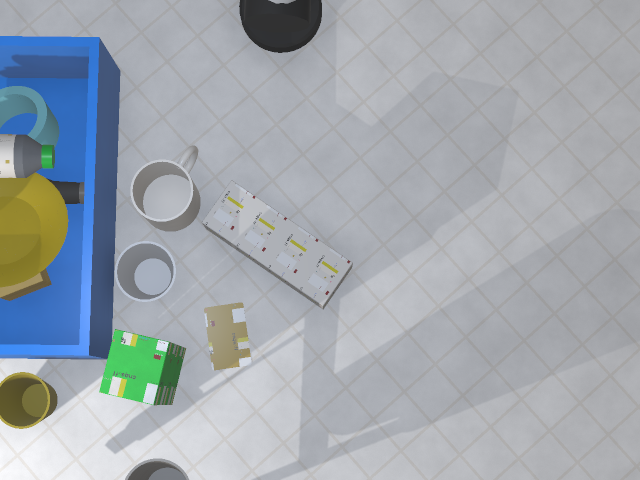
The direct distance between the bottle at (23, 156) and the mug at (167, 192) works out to 0.23 metres.
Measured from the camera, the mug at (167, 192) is 1.79 metres away.
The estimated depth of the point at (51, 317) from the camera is 1.77 metres.
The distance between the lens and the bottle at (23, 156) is 1.63 metres.
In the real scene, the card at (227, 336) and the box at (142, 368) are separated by 0.22 metres, point to point.
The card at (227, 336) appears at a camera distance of 1.77 metres.
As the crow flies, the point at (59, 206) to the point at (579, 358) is 0.72 metres.
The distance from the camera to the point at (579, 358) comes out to 1.77 metres.
